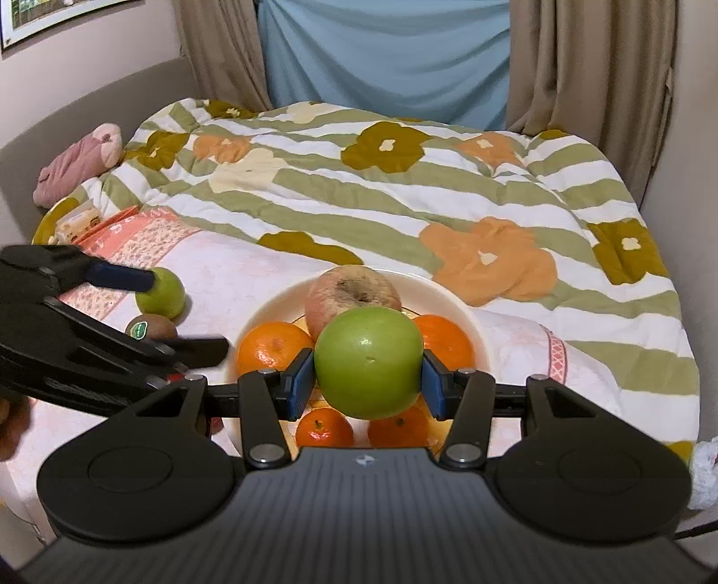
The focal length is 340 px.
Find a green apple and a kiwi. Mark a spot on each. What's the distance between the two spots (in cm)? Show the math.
Green apple: at (367, 351), depth ~ 12.0 cm
Kiwi: at (143, 327), depth ~ 24.7 cm
Offset in the image plane ~ 19.6 cm
Depth offset = 24.7 - 12.0 = 12.7 cm
Distance = sqrt(offset in the image plane**2 + depth offset**2) = sqrt(19.6**2 + 12.7**2) = 23.4 cm
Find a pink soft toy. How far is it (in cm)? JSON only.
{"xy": [90, 157], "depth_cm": 79.2}
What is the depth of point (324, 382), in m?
0.127
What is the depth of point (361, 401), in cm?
12.0
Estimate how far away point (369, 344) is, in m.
0.122
